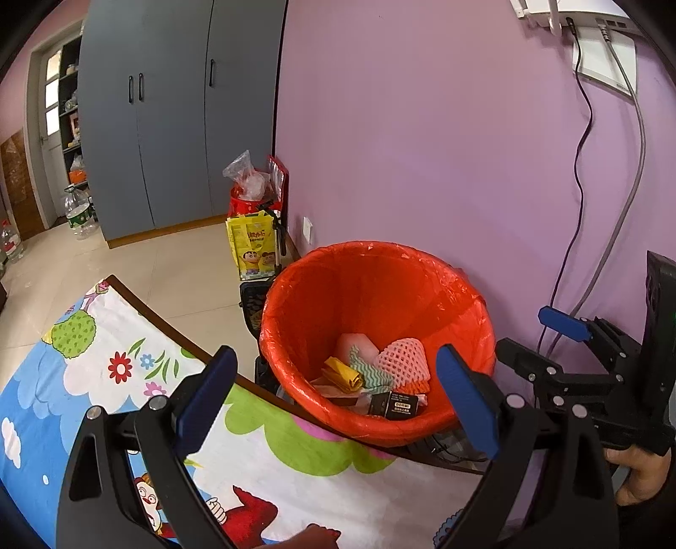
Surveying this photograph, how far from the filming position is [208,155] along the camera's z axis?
4.056 feet

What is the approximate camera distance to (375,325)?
1.472 feet

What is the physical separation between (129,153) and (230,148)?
61.8 centimetres

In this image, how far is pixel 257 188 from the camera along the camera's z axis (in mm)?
1348

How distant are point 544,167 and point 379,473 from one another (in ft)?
1.194

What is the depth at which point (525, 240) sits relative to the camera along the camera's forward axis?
264 millimetres

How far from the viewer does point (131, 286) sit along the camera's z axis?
1059mm

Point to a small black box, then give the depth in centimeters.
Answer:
[396,404], 27.3 centimeters

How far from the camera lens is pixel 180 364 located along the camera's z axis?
8.94 inches

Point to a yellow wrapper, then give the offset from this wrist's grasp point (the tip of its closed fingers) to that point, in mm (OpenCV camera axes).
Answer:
(344, 374), offset (11, 95, 203)

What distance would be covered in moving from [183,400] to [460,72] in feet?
1.537

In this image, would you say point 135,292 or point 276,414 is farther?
point 135,292

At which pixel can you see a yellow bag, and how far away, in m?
[251, 244], 1.074 m

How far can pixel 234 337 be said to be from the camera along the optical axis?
95.2cm

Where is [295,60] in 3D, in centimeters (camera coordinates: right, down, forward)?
(-18.4, -97.7, 85.4)

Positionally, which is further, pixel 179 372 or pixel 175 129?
pixel 175 129

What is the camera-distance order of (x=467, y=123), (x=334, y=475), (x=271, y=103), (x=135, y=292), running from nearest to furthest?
1. (x=334, y=475)
2. (x=467, y=123)
3. (x=135, y=292)
4. (x=271, y=103)

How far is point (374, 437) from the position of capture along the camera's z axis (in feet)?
0.586

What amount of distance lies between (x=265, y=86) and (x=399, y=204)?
1218 mm

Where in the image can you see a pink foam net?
[403, 358]

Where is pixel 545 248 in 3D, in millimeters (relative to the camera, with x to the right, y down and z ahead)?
(253, -36, 238)

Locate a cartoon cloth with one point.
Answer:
(106, 358)

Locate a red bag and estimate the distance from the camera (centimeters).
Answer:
(469,334), 29.5 centimeters
